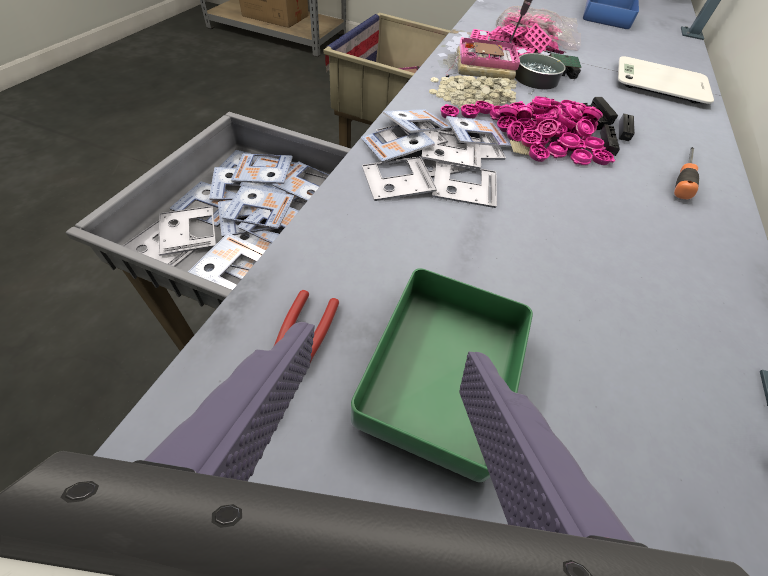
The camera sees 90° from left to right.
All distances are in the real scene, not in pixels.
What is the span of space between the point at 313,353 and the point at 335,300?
77 mm

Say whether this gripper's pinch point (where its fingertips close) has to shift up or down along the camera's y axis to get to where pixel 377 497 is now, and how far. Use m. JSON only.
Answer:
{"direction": "down", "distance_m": 0.162}

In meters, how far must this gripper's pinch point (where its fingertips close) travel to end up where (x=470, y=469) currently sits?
0.22

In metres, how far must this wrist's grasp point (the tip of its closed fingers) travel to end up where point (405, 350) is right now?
0.26

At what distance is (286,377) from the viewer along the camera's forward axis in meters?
0.15

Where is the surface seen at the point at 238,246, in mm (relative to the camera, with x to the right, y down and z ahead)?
(-257, -73, 683)

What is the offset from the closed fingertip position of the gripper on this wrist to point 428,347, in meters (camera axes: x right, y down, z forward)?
(0.052, 0.035, 0.264)

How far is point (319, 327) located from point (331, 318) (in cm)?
2.0

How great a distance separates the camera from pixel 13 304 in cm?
131.3

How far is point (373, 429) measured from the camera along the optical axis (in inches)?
15.02

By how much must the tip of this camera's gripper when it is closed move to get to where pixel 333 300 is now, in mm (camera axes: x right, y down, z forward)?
(-66, -22, 284)

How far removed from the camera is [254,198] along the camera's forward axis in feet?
2.51

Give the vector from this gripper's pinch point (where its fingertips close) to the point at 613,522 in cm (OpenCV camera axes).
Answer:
(5.3, 1.9, -11.2)

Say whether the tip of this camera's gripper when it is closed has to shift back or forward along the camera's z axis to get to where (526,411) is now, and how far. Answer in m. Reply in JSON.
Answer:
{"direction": "back", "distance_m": 0.062}

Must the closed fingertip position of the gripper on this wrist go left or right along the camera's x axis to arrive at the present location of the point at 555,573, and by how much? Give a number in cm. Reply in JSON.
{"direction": "right", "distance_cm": 2.6}

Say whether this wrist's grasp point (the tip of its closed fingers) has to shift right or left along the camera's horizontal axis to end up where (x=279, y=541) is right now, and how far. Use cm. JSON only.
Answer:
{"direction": "left", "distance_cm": 1.8}

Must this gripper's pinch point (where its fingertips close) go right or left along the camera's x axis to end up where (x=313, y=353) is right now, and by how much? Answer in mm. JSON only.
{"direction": "left", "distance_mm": 83}

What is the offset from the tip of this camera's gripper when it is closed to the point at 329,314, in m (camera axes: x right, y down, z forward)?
(-0.069, -0.005, 0.270)

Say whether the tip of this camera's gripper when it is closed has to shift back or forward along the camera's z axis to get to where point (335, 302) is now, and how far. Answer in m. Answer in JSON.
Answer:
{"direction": "forward", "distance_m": 0.283}
